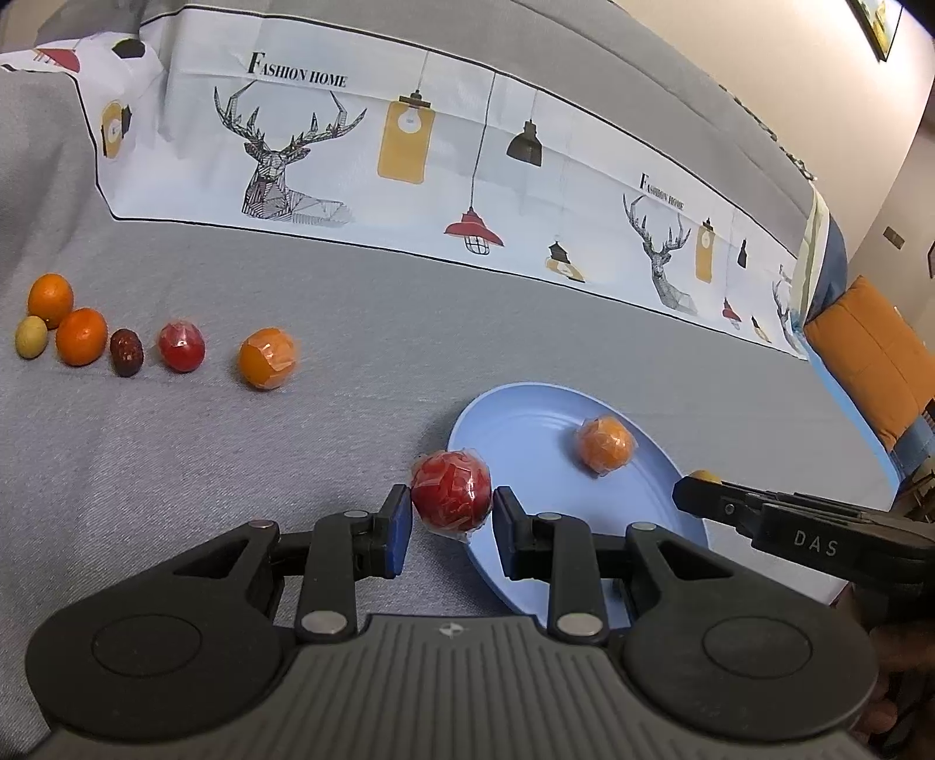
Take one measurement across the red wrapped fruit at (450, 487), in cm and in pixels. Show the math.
True size ≈ 3.0 cm
Opposite edges: (449, 451), (453, 534)
Size in the image = √((453 - 449)² + (534 - 451)²) = 83 px
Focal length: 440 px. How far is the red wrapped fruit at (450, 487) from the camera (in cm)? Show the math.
Depth = focal length · true size / size in the image = 440 · 3.0 / 83 = 15.9 cm
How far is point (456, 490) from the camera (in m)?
0.146
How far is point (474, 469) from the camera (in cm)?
15.2
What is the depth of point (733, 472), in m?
0.385
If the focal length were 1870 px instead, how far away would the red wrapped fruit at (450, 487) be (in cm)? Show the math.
Depth = focal length · true size / size in the image = 1870 · 3.0 / 83 = 67.6 cm
